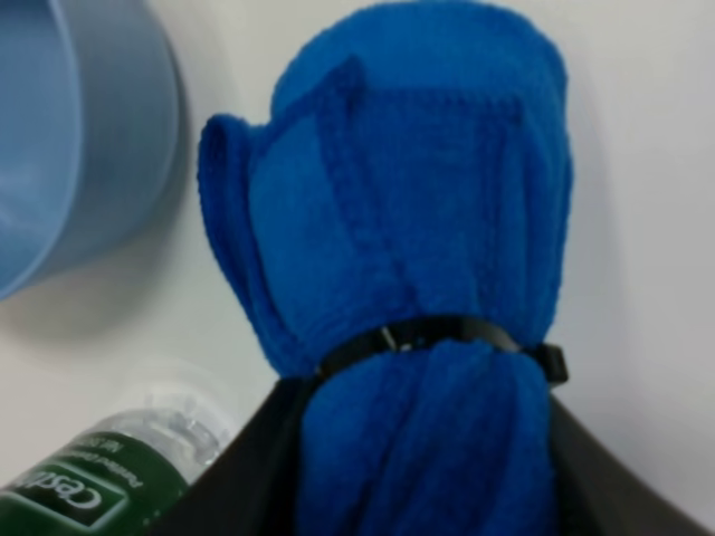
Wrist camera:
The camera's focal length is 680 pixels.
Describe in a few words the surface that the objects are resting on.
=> A plain white surface.
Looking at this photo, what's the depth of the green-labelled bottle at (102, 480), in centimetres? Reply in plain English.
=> Close to 17.7 cm.
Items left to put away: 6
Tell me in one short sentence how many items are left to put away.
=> There are 6 items left to put away.
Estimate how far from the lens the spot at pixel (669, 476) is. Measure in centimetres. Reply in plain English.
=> About 17.4 cm from the camera.
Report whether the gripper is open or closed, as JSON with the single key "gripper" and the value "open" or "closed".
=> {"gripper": "open"}
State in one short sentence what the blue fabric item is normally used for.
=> It is normally used for drying or wiping things.
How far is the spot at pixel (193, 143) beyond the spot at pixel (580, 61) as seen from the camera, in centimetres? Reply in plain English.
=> 3.2 cm.
